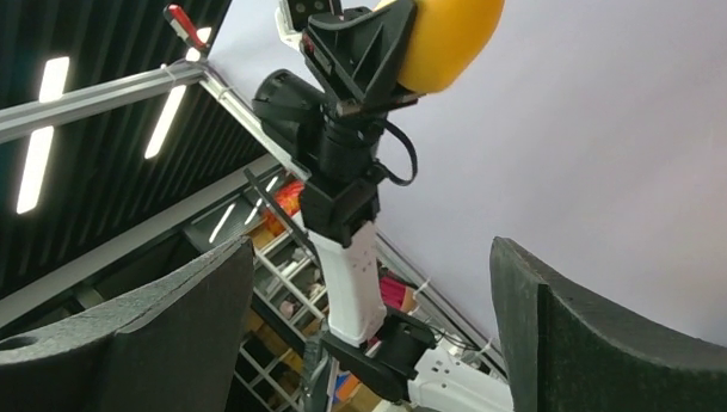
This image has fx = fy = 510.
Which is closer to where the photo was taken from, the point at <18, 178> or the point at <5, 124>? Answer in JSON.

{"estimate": "point at <5, 124>"}

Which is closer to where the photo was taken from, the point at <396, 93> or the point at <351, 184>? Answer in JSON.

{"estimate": "point at <396, 93>"}

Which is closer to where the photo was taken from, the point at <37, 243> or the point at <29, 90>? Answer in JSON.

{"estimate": "point at <29, 90>"}

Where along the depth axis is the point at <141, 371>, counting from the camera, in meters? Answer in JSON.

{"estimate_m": 0.086}

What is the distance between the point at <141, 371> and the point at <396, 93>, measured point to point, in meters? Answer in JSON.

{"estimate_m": 0.328}

